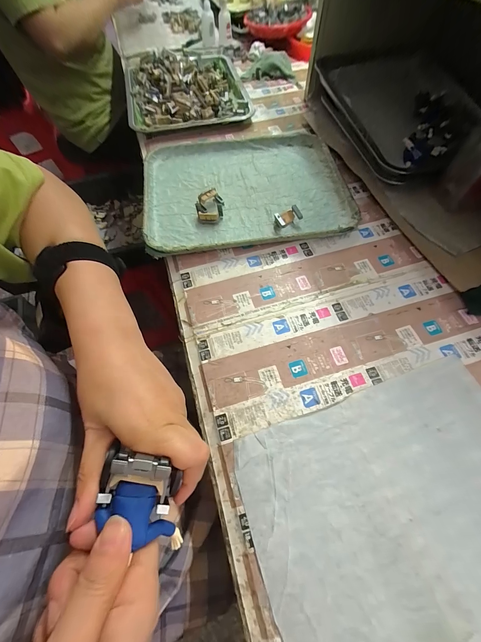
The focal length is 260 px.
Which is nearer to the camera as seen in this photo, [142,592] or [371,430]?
[142,592]

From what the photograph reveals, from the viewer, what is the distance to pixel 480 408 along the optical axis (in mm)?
299

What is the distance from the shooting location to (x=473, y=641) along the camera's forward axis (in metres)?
0.215

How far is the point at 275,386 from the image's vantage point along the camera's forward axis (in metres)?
0.315

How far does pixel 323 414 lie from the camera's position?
0.300 metres

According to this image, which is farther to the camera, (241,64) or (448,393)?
(241,64)

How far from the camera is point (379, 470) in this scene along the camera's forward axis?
0.274 m

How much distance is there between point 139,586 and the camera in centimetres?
13.4

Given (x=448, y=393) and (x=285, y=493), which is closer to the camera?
(x=285, y=493)

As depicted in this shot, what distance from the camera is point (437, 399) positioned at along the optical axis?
0.999 ft

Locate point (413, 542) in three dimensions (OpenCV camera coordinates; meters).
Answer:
(0.163, 0.209, 0.247)

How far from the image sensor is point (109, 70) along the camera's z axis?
826 mm

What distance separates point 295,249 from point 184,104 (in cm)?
41.1

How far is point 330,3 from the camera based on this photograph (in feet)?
1.549

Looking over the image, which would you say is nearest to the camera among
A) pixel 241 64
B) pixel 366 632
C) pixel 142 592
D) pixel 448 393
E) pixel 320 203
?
pixel 142 592

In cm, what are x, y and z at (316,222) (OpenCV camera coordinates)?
(12.4, -15.9, 42.5)

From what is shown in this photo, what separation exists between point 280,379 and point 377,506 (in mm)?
154

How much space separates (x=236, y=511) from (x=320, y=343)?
208 mm

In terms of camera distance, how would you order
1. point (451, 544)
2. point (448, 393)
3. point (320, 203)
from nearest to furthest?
point (451, 544) < point (448, 393) < point (320, 203)

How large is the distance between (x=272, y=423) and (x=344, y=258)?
265 millimetres

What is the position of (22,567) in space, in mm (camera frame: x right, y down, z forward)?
(-117, 132, 141)

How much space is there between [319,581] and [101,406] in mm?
251

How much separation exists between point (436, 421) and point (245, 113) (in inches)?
25.09
